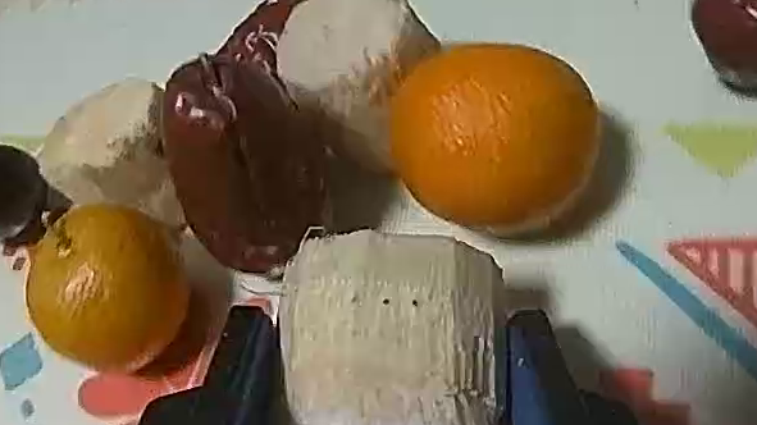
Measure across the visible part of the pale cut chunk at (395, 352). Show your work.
True size ≈ 3.0 cm
Opposite edges: (282, 352), (495, 353)
Apparent size = √((495 − 282)² + (353 − 352)²) = 213 px
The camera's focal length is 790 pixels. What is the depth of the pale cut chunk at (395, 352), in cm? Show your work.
Depth = focal length × true size / apparent size = 790 × 3.0 / 213 = 11.1 cm
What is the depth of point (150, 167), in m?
0.162
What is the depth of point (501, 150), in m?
0.122
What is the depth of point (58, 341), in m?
0.139
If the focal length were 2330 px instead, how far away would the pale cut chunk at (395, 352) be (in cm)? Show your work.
Depth = focal length × true size / apparent size = 2330 × 3.0 / 213 = 32.8 cm
